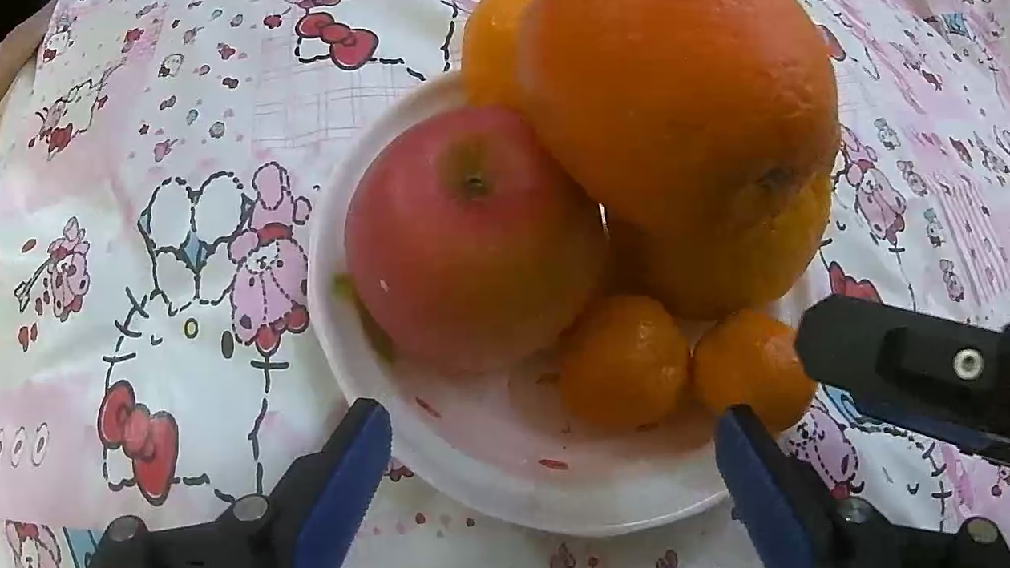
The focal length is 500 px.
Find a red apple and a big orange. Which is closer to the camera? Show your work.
Red apple: at (468, 236), depth ≈ 12.2 cm
Big orange: at (677, 84), depth ≈ 7.8 cm
Comparison: 7.8 < 12.2
Answer: big orange
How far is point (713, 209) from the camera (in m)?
0.092
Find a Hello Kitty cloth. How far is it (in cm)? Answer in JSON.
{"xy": [228, 165], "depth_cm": 17.7}
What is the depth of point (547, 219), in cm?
12.8
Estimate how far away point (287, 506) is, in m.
0.071
